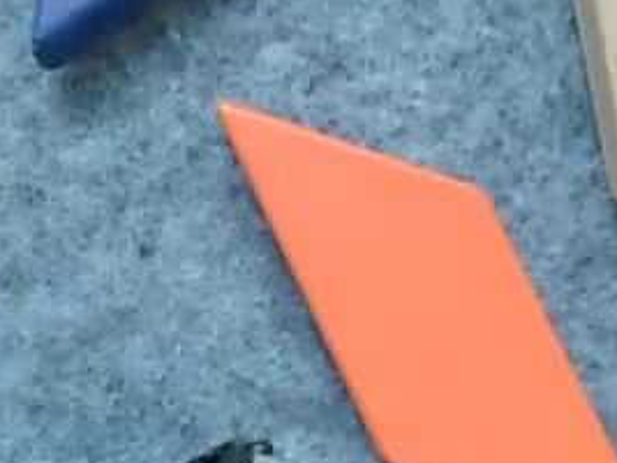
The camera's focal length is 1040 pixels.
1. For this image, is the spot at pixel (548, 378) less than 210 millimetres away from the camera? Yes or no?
Yes
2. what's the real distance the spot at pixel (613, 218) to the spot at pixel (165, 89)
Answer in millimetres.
59 millimetres
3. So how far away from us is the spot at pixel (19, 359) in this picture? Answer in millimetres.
133 millimetres
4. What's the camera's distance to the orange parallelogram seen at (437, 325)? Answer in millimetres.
122 millimetres
